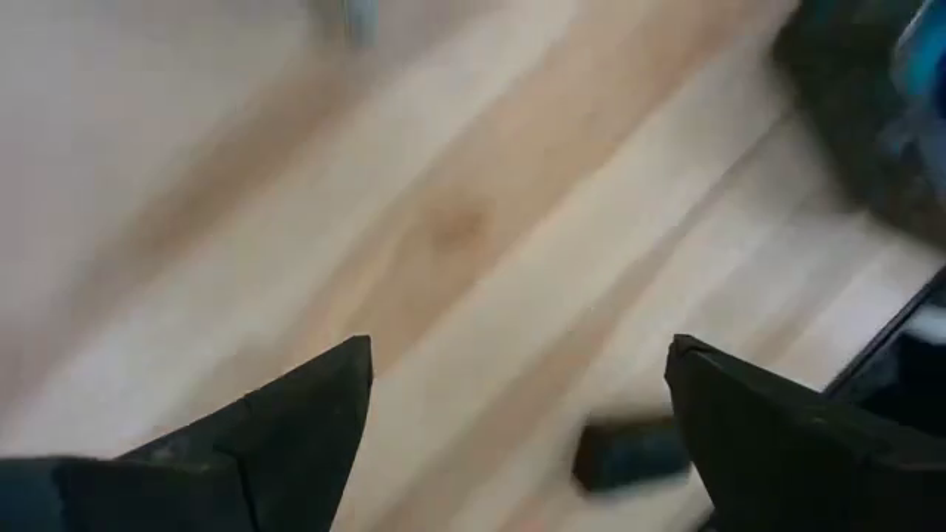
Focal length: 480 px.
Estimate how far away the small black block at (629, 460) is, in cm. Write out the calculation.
True size ≈ 3.0 cm
Edge pixels: (621, 418), (634, 485)
Apparent size = √((634 − 621)² + (485 − 418)²) = 68 px
Depth = focal length × true size / apparent size = 480 × 3.0 / 68 = 21.2 cm
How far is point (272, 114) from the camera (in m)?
0.119
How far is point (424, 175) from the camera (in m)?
0.141
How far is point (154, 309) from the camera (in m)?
0.125
